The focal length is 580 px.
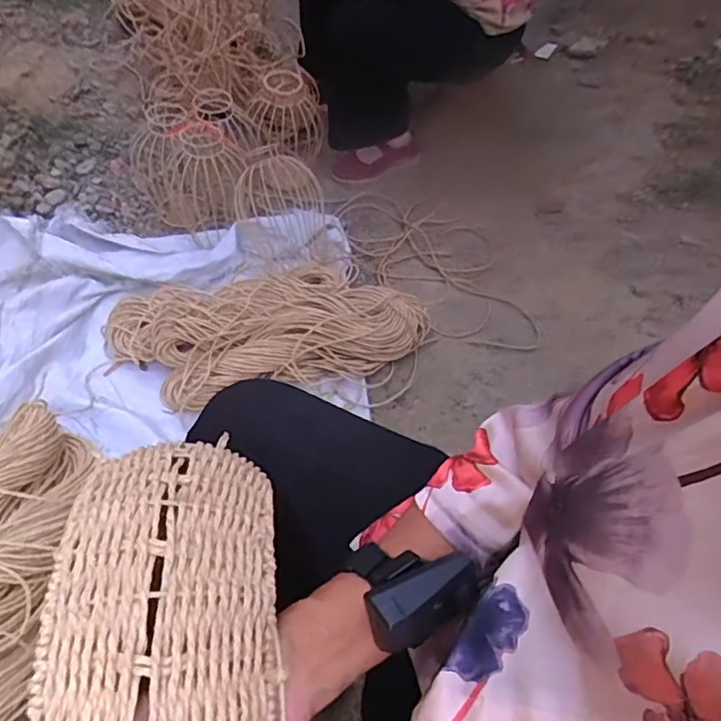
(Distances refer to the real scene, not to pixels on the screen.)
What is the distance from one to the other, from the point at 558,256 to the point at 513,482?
1.09m

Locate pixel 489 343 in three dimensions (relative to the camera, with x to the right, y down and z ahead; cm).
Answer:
(26.4, -3.5, 119.3)

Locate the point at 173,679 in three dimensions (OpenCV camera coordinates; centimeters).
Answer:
(-9.5, 16.2, 29.7)

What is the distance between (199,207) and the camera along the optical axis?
1.47 metres

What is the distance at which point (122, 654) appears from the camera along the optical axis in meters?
0.30

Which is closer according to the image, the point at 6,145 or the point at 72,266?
the point at 72,266

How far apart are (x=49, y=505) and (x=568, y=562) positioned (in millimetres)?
776

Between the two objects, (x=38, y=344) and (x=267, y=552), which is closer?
(x=267, y=552)

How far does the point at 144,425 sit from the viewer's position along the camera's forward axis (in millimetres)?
1032

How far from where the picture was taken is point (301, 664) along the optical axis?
34.8 centimetres

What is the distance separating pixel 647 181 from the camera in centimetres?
145.7

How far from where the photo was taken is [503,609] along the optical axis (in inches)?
13.24

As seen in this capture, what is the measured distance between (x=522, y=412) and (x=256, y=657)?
235 millimetres

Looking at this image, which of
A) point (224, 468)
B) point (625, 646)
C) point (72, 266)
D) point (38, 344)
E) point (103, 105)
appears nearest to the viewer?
point (625, 646)

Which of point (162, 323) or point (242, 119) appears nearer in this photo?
point (162, 323)

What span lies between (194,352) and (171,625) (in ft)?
2.72

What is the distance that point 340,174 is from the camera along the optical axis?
1629mm

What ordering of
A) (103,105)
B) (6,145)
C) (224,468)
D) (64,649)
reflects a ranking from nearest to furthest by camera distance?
(64,649) < (224,468) < (6,145) < (103,105)

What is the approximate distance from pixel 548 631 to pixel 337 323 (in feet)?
2.76

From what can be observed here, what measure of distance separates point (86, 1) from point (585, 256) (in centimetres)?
198.8

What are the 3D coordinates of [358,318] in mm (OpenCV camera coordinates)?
(-4, -81, 1134)

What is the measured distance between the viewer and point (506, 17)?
4.418 ft

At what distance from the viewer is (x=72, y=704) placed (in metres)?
0.29
